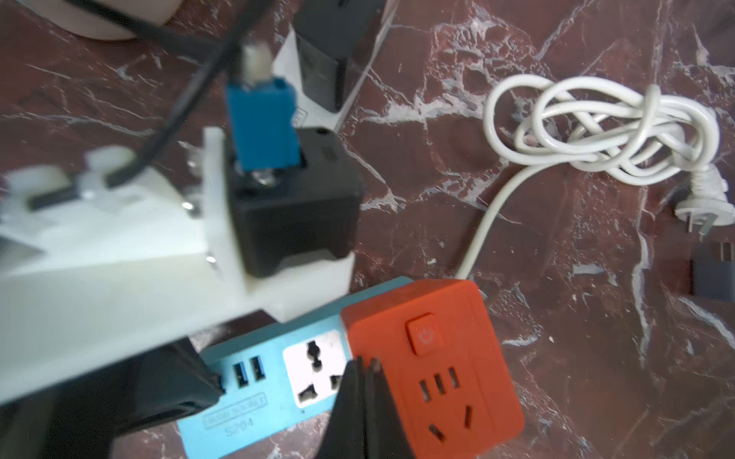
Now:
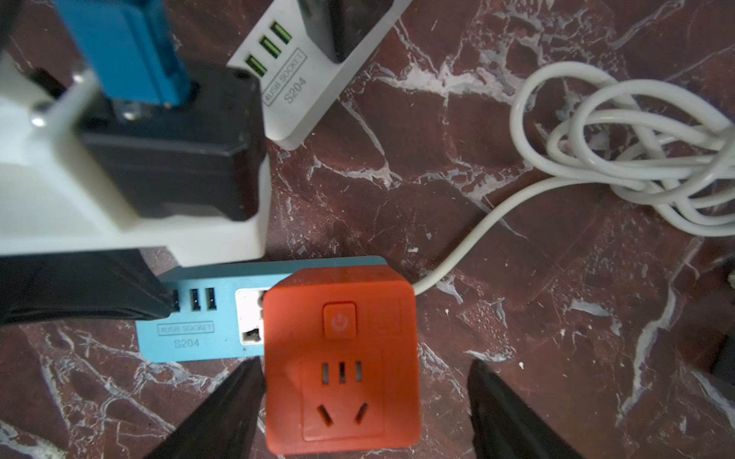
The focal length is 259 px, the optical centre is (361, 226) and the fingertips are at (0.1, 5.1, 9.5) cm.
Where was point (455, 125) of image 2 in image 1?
[438, 143]
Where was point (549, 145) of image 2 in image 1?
[516, 142]
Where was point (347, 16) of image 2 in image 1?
[347, 72]
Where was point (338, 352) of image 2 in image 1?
[430, 365]
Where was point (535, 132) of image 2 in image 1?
[502, 134]
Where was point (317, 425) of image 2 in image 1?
[433, 445]
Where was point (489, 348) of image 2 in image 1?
[521, 332]
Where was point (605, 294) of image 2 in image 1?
[595, 253]
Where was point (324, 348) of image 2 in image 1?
[417, 366]
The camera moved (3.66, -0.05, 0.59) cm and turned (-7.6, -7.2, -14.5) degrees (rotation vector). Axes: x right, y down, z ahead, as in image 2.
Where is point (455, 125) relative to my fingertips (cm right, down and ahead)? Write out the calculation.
Match in image 1: (438, 143)
Lens distortion: small
Without the rotation = (438, 143) rotated by (7.6, 7.2, 14.5) degrees = (505, 127)
Shift in x = 505 - 455 = 50 px
Pixels from centre = 505 - 361 = 144 px
Depth = (focal length * move right - pixels from centre * move ahead) / shift = (259 * 3.66 - 144 * 0.59) / 50 = (947.94 - 84.96) / 50 = 862.98 / 50 = 17.3 cm
Right of the camera ~ 6.3 cm
Down from the camera ~ -6.3 cm
From the fingertips = (right, down, depth) - fingertips = (6.3, -6.3, 17.3) - (0.1, 5.1, 9.5) = (6.2, -11.4, 7.8) cm
Would closing now pinch that exact spot? no
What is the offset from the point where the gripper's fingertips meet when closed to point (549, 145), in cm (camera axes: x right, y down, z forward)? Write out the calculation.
Match in image 1: (516, 142)
Lens distortion: small
Without the rotation = (516, 142) rotated by (7.6, 7.2, 14.5) degrees = (597, 145)
Shift in x = 597 - 549 = 48 px
Pixels from centre = 597 - 361 = 236 px
Depth = (focal length * move right - pixels from centre * move ahead) / shift = (259 * 3.66 - 236 * 0.59) / 48 = (947.94 - 139.24) / 48 = 808.7 / 48 = 16.8 cm
Right of the camera ~ 12.2 cm
Down from the camera ~ -4.9 cm
From the fingertips = (right, down, depth) - fingertips = (12.2, -4.9, 16.8) - (0.1, 5.1, 9.5) = (12.1, -10.0, 7.3) cm
Would closing now pinch that exact spot? no
